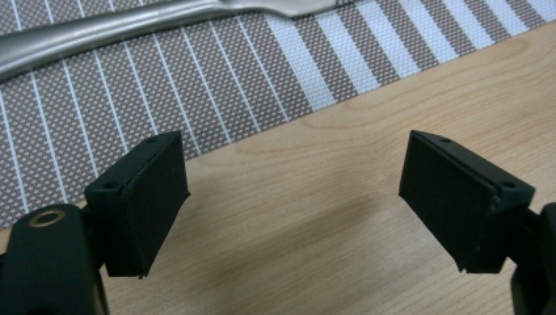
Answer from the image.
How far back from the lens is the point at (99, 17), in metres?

0.125 m, roughly.

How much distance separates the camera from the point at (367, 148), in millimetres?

Close to 124 mm.

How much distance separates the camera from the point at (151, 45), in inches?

That's 5.1 in.

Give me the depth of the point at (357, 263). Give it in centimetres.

It's roughly 11.1 cm from the lens.

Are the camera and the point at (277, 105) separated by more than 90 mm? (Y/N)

Y

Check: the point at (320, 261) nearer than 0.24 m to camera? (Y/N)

Y

